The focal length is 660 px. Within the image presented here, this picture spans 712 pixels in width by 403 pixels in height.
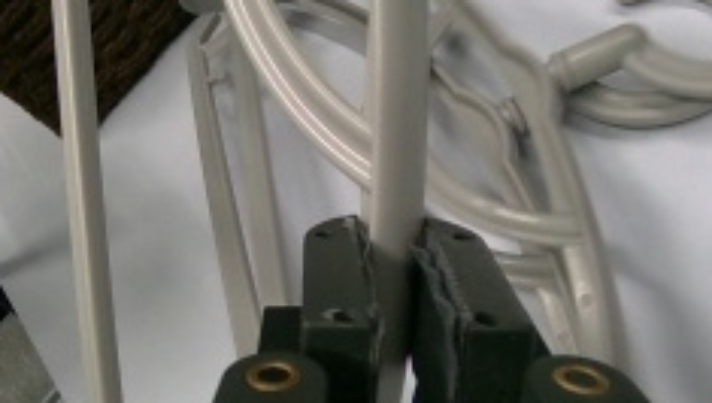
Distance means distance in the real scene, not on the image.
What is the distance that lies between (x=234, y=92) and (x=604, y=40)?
0.173 m

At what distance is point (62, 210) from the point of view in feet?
1.155

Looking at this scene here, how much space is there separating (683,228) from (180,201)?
8.22 inches

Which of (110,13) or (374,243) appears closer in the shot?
(374,243)

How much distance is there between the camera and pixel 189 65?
334 mm

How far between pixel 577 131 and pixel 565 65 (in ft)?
0.071

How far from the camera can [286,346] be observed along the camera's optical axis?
0.082m

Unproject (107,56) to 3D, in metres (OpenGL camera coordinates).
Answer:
(-0.139, 0.081, -0.364)

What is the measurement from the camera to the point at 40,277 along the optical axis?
1.078 ft

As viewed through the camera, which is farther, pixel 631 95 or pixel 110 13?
pixel 110 13

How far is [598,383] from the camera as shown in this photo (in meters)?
0.070

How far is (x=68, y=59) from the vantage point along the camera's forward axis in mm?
191

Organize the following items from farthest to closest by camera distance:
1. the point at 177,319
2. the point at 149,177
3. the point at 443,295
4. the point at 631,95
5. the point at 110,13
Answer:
the point at 110,13, the point at 149,177, the point at 177,319, the point at 631,95, the point at 443,295

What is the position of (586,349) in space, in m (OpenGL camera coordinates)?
(0.059, -0.038, -0.171)

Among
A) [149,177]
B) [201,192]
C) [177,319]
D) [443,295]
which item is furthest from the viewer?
[149,177]

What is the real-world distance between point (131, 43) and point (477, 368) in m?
0.345

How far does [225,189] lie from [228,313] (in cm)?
6.0

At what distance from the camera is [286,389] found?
6.6cm

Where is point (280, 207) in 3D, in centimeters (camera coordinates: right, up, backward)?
(-3.1, -0.3, -26.8)

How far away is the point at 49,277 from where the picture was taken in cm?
32.4

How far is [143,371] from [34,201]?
16.8cm

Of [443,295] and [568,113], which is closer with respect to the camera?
[443,295]

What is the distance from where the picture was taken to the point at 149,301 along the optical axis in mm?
278
